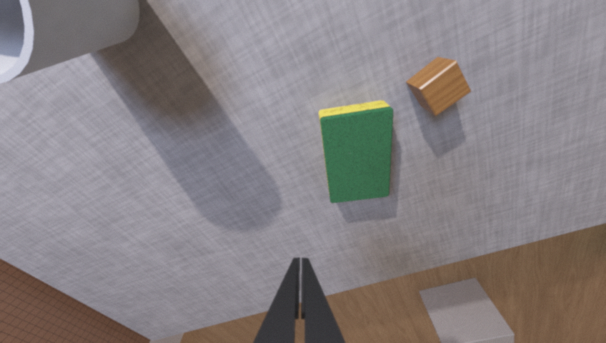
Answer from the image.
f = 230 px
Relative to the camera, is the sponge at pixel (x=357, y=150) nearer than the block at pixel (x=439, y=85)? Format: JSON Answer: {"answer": false}
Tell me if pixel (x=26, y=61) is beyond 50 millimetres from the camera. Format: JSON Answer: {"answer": true}
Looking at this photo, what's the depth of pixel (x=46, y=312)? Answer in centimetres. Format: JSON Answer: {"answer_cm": 34.3}
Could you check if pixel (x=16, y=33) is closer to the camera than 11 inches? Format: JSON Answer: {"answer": true}
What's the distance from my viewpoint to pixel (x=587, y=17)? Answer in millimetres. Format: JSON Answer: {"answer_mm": 161}
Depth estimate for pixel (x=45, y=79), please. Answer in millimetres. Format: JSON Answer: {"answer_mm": 185}
